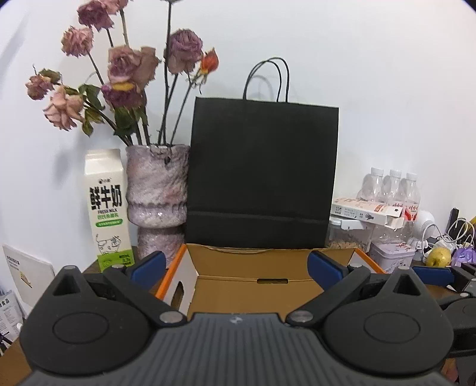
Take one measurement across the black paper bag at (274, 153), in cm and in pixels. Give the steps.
Real size: about 24.6 cm
Edge pixels: (190, 148), (336, 158)
Size in pixels = sqrt((336 - 190)^2 + (158 - 148)^2) = 146 px
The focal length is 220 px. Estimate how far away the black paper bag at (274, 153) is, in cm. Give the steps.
Depth = focal length * real size / size in pixels = 220 * 24.6 / 146 = 37.1 cm
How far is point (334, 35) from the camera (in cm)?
39.4
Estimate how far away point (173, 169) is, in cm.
37.0
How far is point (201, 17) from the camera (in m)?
0.395
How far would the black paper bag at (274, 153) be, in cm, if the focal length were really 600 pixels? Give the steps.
Depth = focal length * real size / size in pixels = 600 * 24.6 / 146 = 101.1 cm
